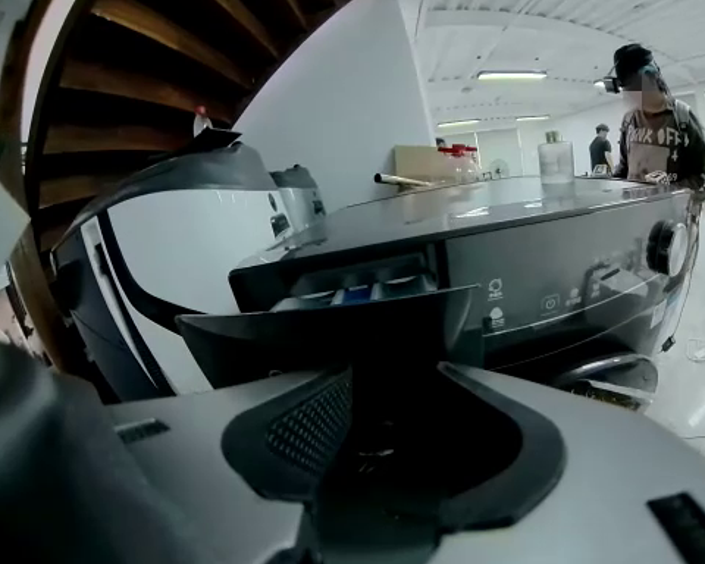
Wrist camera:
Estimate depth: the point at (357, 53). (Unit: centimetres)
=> Approx. 105.1 centimetres.
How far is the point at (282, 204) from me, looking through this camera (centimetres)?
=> Approx. 68.0 centimetres.
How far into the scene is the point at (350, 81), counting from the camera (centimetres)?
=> Approx. 115.1 centimetres.
